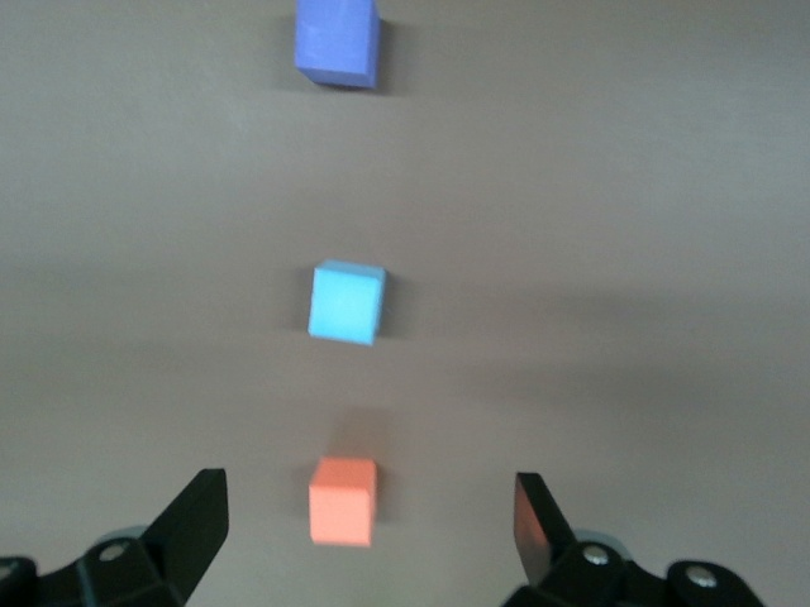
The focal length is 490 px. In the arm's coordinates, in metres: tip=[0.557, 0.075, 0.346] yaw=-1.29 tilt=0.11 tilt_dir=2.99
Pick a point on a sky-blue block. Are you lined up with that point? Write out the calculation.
Sky-blue block: at (347, 290)
Where the gripper would land: (409, 292)
Offset right in the image ≈ -0.056 m
Offset up in the image ≈ 0.012 m
Image right, in the arm's axes = (cos(yaw), sin(yaw)) = (cos(-1.29), sin(-1.29)) = (0.277, -0.961)
Image up, in the arm's axes = (-sin(yaw), cos(yaw)) = (0.961, 0.277)
Move = offset right × image right + offset up × image up = -0.056 × (0.277, -0.961) + 0.012 × (0.961, 0.277) = (-0.004, 0.057) m
Target = tip + move = (0.557, 0.075) + (-0.004, 0.057) = (0.553, 0.132) m
Length of the move = √((-0.004)² + 0.057²) = 0.057 m
Lined up (within 0.02 m)? 0.057 ≥ 0.02, so no
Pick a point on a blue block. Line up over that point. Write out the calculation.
Blue block: at (336, 30)
Where the gripper would land: (409, 292)
Offset right in the image ≈ -0.055 m
Offset up in the image ≈ 0.224 m
Image right, in the arm's axes = (cos(yaw), sin(yaw)) = (cos(-1.29), sin(-1.29)) = (0.277, -0.961)
Image up, in the arm's axes = (-sin(yaw), cos(yaw)) = (0.961, 0.277)
Move = offset right × image right + offset up × image up = -0.055 × (0.277, -0.961) + 0.224 × (0.961, 0.277) = (0.200, 0.115) m
Target = tip + move = (0.557, 0.075) + (0.200, 0.115) = (0.757, 0.190) m
Length of the move = √(0.200² + 0.115²) = 0.231 m
Lined up already (within 0.02 m)? 0.231 ≥ 0.02, so no
